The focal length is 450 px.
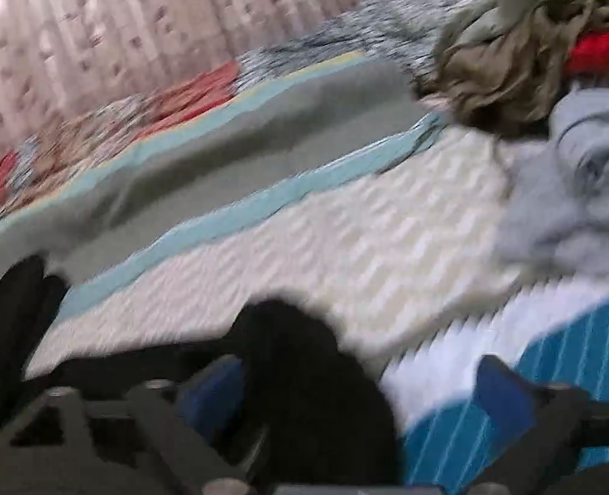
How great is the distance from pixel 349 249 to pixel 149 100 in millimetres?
895

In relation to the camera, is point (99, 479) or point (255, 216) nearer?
point (99, 479)

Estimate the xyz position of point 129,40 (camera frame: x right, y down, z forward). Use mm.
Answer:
(-545, -622, 1193)

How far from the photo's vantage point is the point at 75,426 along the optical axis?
75 millimetres

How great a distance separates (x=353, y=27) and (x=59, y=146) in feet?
2.589

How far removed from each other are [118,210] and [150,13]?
869 mm

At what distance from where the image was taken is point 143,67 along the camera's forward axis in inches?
48.50

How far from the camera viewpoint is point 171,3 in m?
1.181

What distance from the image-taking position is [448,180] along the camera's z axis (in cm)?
34.2

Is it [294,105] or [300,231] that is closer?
[300,231]

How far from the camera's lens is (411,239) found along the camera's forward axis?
0.954 ft

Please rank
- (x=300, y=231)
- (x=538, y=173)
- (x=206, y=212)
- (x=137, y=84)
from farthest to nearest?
(x=137, y=84) → (x=206, y=212) → (x=300, y=231) → (x=538, y=173)

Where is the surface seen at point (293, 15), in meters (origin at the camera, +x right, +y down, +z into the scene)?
(-0.053, -0.712, 1.258)

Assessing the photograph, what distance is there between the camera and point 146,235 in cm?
56.8

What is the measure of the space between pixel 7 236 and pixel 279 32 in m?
0.977

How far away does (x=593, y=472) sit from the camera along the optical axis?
51 millimetres

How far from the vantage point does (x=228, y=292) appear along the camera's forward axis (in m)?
0.338

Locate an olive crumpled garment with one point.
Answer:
(534, 32)
